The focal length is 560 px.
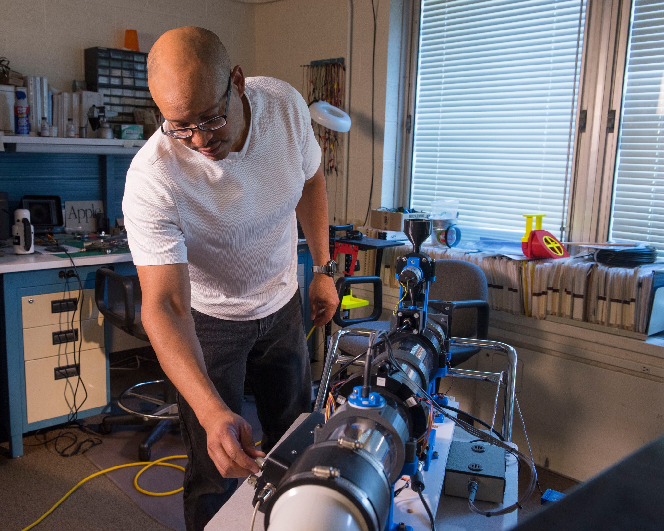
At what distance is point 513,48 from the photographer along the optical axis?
2797 millimetres

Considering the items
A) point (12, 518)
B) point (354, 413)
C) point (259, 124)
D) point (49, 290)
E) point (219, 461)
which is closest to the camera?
point (354, 413)

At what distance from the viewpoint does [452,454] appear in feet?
4.03

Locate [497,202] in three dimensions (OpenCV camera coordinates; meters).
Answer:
(0.87, -0.33, 2.95)

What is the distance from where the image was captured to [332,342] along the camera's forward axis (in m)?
1.54

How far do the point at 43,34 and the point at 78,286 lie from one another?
150cm

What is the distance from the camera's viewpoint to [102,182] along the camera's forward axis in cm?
337

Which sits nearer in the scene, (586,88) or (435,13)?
(586,88)

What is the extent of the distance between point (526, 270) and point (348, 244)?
89cm

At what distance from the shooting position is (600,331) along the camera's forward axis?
2318mm

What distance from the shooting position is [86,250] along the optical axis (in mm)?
2721

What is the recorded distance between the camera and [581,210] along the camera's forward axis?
262cm

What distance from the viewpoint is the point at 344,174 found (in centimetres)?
344

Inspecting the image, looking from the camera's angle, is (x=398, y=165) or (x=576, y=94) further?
(x=398, y=165)

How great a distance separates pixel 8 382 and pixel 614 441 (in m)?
2.59

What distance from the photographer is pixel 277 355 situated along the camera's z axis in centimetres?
157

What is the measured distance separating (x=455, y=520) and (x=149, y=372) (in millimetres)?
2777

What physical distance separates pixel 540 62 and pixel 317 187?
5.32ft

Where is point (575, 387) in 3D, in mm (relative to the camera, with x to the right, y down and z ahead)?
(1056, 531, 2428)

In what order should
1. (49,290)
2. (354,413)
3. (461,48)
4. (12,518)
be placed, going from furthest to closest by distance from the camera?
(461,48), (49,290), (12,518), (354,413)

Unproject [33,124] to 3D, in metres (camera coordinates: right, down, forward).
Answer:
(-1.54, -0.73, 2.88)

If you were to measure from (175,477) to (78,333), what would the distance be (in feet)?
2.73

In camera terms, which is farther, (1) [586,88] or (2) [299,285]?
(2) [299,285]
